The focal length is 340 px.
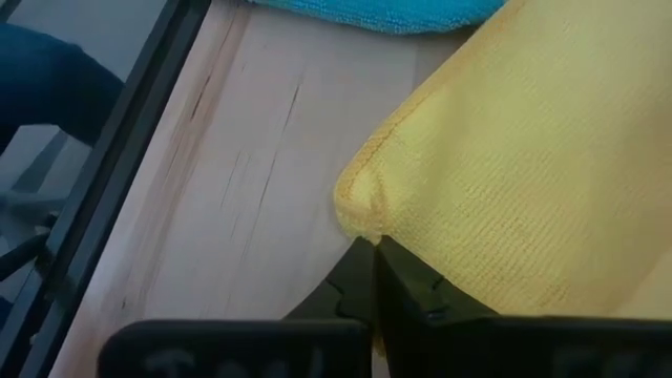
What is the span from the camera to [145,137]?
0.396 ft

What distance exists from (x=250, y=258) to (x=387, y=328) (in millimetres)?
46

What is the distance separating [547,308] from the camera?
93 mm

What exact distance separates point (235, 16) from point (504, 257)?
13.5 cm

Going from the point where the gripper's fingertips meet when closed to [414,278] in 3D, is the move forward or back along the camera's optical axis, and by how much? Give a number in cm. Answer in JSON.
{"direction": "back", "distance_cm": 3.4}

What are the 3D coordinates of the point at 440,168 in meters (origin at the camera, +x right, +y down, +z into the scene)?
(0.033, -0.007, 0.108)

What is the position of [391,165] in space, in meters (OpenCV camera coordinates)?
(0.017, -0.008, 0.109)

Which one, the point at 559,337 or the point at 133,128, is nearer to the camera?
the point at 559,337

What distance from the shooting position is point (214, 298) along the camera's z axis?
10.0cm

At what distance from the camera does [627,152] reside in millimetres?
106

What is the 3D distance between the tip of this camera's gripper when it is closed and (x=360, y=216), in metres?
0.012

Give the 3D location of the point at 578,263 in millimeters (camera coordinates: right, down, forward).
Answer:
(69, 21, 96)

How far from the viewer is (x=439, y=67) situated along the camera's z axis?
12.0 cm

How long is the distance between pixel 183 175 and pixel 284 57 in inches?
2.29

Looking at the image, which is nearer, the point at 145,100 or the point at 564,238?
the point at 564,238

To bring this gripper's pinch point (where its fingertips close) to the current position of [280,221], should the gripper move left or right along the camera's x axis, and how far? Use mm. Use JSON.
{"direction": "left", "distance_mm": 28}

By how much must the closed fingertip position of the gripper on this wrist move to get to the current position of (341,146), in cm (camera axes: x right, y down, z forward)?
(-0.9, -3.3, 0.6)

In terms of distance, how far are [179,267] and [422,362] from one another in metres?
0.077

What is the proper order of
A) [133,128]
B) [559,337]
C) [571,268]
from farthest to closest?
[133,128] → [571,268] → [559,337]

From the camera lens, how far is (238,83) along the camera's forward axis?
5.01 inches

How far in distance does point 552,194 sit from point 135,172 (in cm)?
13.6

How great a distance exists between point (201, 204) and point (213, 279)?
25mm

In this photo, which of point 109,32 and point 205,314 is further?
point 109,32

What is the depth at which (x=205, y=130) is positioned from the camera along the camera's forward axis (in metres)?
0.121

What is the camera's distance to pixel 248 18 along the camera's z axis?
0.139m

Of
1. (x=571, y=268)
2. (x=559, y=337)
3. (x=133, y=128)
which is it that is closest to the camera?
(x=559, y=337)

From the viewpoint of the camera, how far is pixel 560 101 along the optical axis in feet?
0.370
